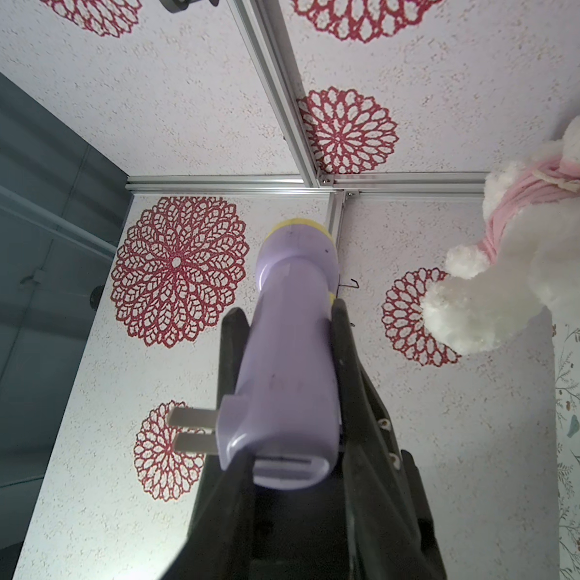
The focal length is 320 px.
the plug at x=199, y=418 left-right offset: Left by 3 centimetres
